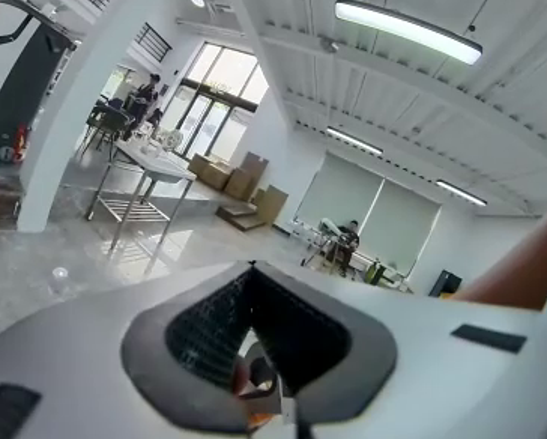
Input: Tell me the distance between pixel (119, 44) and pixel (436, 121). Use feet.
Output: About 12.2 feet
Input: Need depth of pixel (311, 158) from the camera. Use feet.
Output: About 15.4 feet
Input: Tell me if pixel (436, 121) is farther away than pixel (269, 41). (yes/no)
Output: Yes
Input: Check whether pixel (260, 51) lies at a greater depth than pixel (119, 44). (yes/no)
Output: Yes
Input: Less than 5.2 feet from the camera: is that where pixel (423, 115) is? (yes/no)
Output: No
